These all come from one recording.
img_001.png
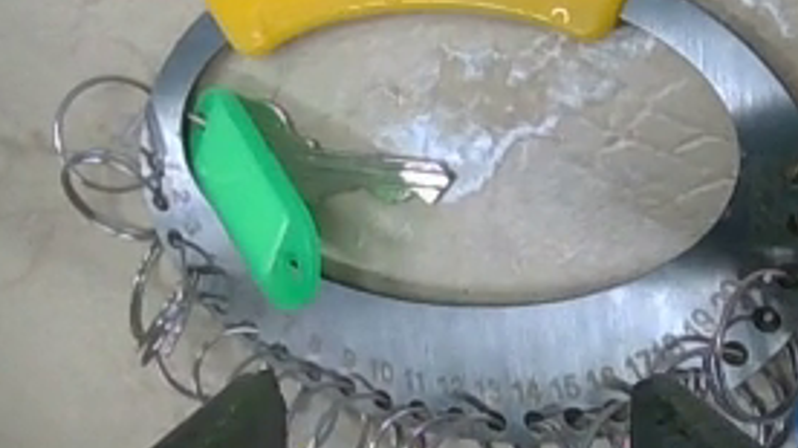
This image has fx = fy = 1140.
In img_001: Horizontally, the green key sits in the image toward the left.
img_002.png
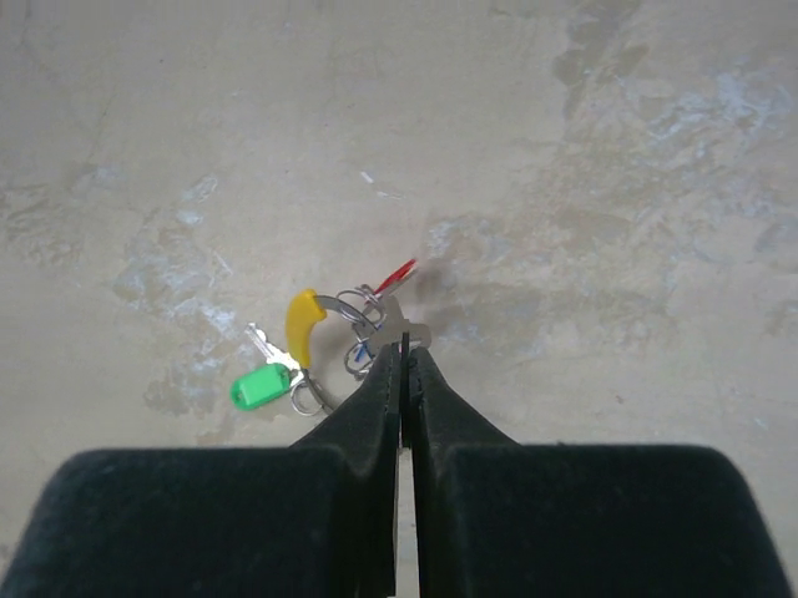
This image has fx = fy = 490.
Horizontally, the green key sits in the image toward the left.
